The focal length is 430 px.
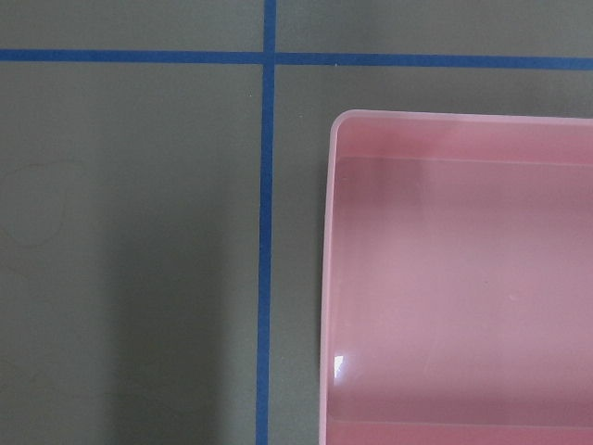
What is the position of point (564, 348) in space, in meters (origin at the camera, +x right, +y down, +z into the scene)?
(0.224, 0.107, 0.359)

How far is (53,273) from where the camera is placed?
1.191ft

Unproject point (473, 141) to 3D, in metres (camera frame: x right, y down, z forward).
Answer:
(0.125, -0.057, 0.307)

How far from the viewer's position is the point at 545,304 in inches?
14.14

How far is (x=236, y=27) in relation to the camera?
1.199 ft

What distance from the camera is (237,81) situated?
365 millimetres

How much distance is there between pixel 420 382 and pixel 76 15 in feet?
1.400

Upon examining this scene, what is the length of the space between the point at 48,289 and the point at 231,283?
15.5cm

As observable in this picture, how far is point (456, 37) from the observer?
0.365m

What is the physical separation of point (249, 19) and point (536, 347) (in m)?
0.368

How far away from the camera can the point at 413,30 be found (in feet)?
1.199

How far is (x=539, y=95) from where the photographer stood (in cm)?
36.4

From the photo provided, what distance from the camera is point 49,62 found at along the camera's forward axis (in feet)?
1.198

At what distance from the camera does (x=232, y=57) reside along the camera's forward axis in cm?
36.5

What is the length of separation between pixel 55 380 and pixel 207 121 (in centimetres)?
25.4

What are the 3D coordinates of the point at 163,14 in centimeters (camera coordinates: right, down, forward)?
(-11.5, -17.7, 36.6)

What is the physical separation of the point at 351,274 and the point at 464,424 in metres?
0.157

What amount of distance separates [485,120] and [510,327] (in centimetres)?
19.1
